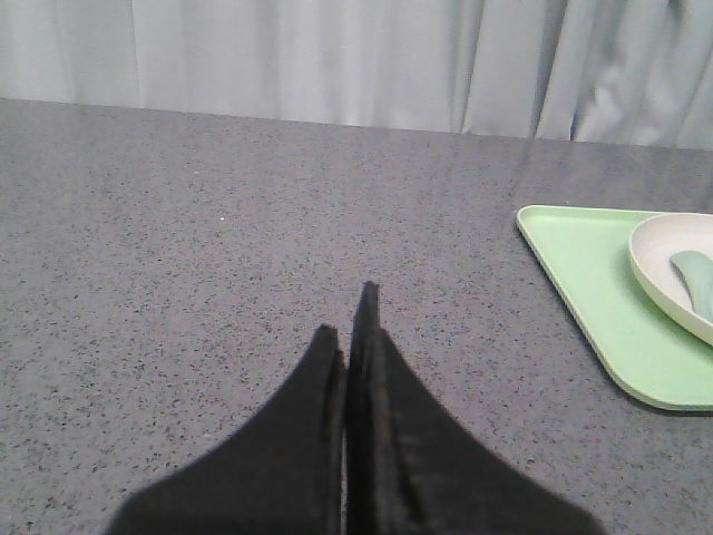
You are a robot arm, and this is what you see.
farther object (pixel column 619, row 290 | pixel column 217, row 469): Pixel column 619, row 290
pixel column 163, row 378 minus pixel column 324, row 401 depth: 26.0 cm
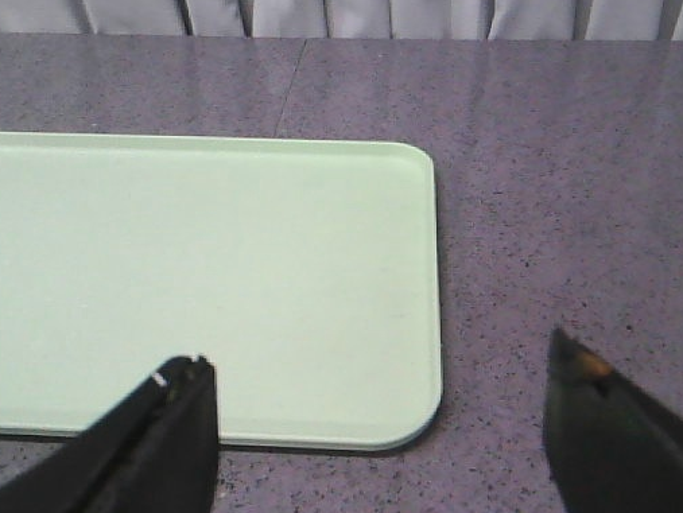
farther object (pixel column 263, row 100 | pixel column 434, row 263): Pixel column 263, row 100
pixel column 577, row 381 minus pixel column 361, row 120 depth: -46.0 cm
